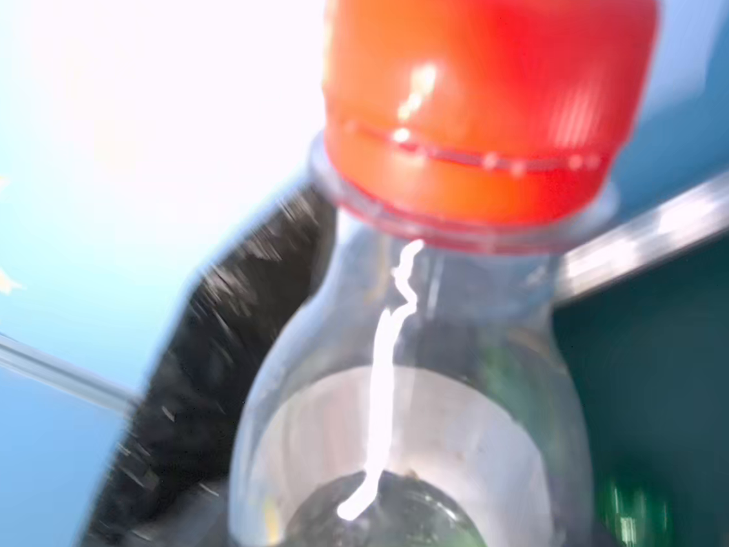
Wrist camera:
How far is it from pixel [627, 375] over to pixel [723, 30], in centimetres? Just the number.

33.3

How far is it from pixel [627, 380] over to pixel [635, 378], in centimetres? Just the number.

0.8

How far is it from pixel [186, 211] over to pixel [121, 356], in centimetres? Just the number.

39.1

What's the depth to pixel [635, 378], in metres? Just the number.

0.476

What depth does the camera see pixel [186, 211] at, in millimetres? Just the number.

548

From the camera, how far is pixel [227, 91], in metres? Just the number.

0.432

